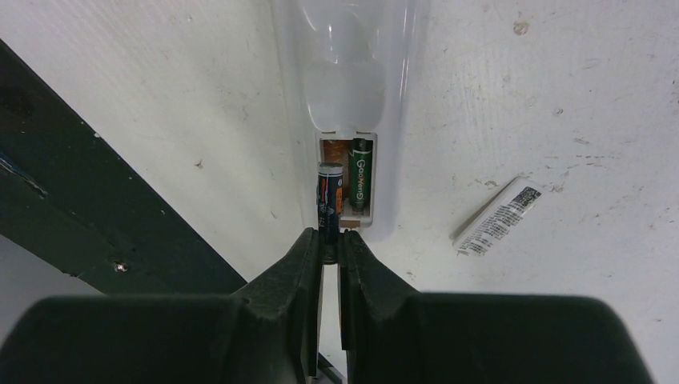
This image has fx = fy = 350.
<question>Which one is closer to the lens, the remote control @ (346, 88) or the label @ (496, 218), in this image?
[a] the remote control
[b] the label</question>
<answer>a</answer>
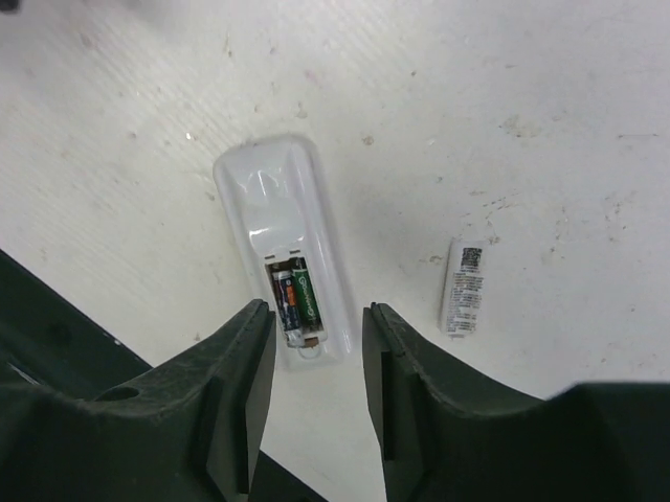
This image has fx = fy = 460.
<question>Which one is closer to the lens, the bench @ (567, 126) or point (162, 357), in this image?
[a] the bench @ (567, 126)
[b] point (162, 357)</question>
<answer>a</answer>
